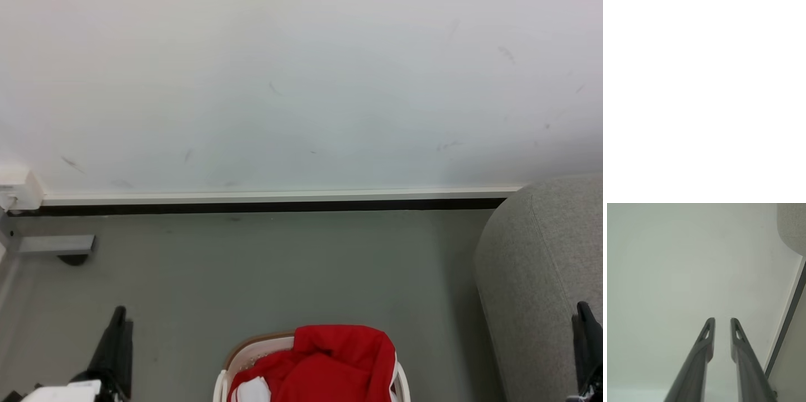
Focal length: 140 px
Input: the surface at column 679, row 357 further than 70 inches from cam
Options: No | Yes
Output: No
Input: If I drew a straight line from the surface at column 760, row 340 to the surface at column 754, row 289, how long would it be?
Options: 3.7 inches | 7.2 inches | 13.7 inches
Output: 13.7 inches
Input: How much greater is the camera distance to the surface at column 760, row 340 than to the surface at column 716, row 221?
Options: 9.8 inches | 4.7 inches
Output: 9.8 inches
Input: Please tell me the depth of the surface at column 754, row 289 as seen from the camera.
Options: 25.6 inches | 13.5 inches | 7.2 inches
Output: 25.6 inches
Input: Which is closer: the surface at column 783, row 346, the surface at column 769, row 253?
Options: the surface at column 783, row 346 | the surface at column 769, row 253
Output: the surface at column 769, row 253
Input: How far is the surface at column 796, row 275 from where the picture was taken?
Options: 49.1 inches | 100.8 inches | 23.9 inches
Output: 23.9 inches
